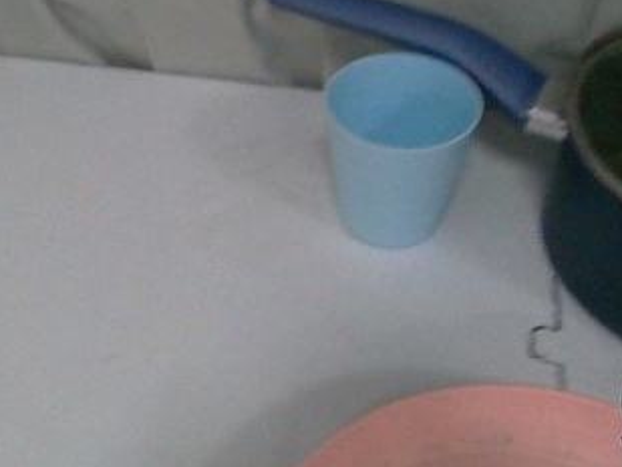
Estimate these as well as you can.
**Question:** Checking: how far is pixel [133, 242] from my camera right now? [cm] Roughly is fine.
**Answer:** Around 45cm.

**Question:** How far apart, point to point, are pixel [616, 103] and pixel [510, 107]? [cm] Roughly is fine.
**Answer:** About 5cm, straight-line.

**Question:** Estimate how far pixel [15, 234] lies from pixel [294, 337] in the physical scene. [cm] Roughly is fine.
**Answer:** About 18cm.

**Question:** i need the depth for pixel [294, 337]
[cm] Roughly is fine.
**Answer:** It's about 42cm away.

